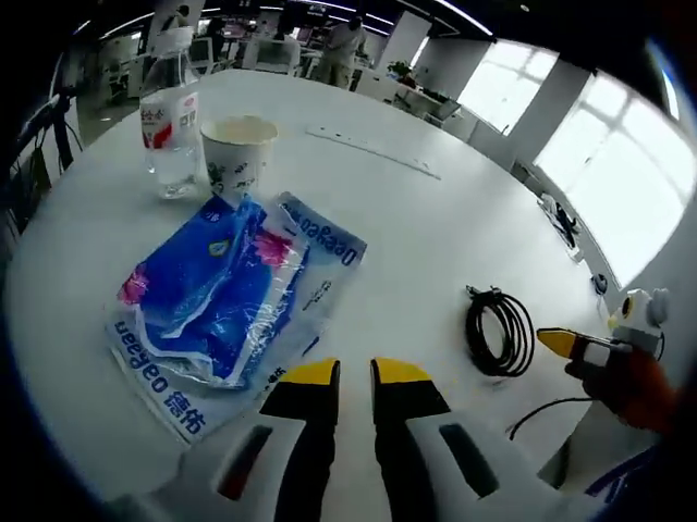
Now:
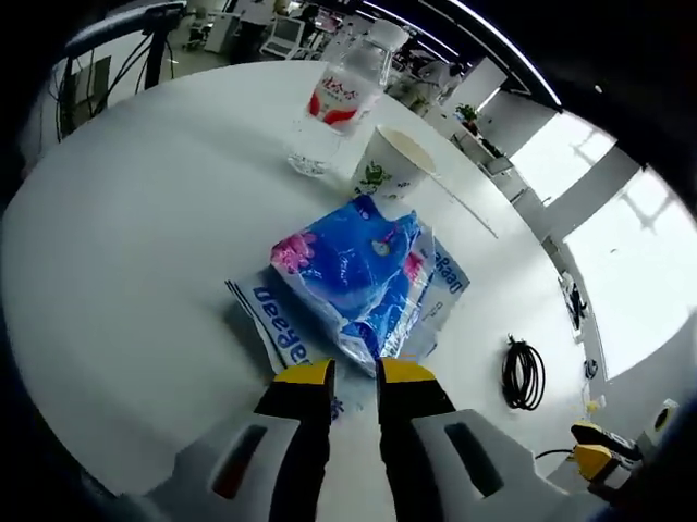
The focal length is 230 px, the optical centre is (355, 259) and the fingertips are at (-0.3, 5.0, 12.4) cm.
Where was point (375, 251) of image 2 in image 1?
[211, 254]
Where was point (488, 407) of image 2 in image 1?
[456, 383]
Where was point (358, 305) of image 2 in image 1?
[176, 320]
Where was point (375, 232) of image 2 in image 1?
[218, 231]
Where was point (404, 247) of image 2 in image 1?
[238, 237]
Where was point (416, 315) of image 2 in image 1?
[283, 307]
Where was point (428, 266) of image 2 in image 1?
[301, 244]
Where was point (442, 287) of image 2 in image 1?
[330, 262]
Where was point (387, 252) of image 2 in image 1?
[226, 249]
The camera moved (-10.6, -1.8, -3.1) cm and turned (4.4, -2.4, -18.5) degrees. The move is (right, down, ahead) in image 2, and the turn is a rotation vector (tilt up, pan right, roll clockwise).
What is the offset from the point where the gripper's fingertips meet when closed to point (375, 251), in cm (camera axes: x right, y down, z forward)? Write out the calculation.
Match in image 1: (211, 254)
Lens distortion: too large to triangulate
Depth by eye ≈ 17.2 cm
Right of the camera = (x - centre x) × depth / focal length = (375 - 355) × 17.2 / 230 = 1.5 cm
Down from the camera = (y - centre y) × depth / focal length = (251 - 259) × 17.2 / 230 = -0.6 cm
From the fingertips = (right, down, depth) - fingertips = (1.5, -0.6, 17.2) - (-0.3, 5.0, 12.4) = (1.8, -5.6, 4.8) cm
Is that point where the fingertips would close? no
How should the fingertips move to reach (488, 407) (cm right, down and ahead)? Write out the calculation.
Match in image 1: (456, 383)
Lens distortion: too large to triangulate
Depth by eye ≈ 19.2 cm
Right of the camera ≈ 15.4 cm
Down from the camera ≈ 17.2 cm
From the fingertips = (right, down, depth) - fingertips = (15.4, 17.2, 19.2) - (-0.3, 5.0, 12.4) = (15.7, 12.2, 6.8) cm
Is that point where the fingertips would close? no
